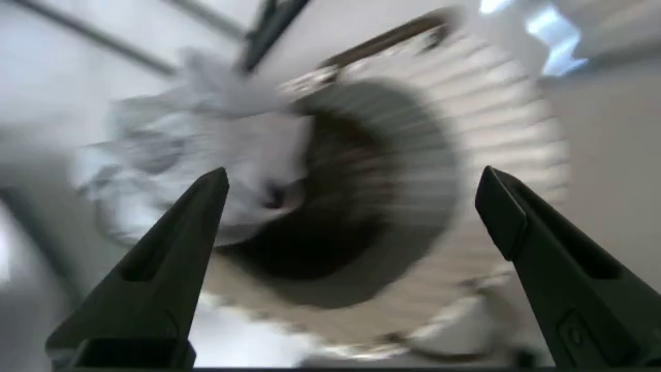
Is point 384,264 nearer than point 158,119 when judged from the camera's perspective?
No

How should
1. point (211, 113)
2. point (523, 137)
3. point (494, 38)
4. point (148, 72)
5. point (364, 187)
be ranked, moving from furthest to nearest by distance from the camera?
point (494, 38) → point (364, 187) → point (148, 72) → point (523, 137) → point (211, 113)

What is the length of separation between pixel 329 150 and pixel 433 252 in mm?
350

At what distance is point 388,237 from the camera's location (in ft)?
2.194

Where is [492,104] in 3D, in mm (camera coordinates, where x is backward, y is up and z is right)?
(-504, 122, 249)

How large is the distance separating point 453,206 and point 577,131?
0.671 m

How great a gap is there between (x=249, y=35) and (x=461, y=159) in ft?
1.705

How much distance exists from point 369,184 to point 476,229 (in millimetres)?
290

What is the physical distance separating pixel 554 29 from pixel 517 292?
901 mm

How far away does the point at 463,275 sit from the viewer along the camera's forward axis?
0.449 m

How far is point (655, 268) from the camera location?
773mm

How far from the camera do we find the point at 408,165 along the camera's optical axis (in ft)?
2.327

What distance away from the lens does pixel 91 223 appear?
59.2 centimetres

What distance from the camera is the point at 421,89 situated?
0.532m

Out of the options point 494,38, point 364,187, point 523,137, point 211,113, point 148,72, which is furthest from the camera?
point 494,38

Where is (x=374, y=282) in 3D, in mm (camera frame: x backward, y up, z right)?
(-550, -160, 76)

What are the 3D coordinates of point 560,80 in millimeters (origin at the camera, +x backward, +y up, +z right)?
(-1077, 342, 756)

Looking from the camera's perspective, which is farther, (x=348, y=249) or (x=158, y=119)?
(x=348, y=249)

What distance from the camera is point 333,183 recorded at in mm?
803

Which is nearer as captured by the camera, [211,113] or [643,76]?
[211,113]

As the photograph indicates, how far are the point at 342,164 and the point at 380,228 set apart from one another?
0.187 metres

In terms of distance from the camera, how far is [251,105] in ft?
0.943

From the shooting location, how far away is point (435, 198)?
643 mm
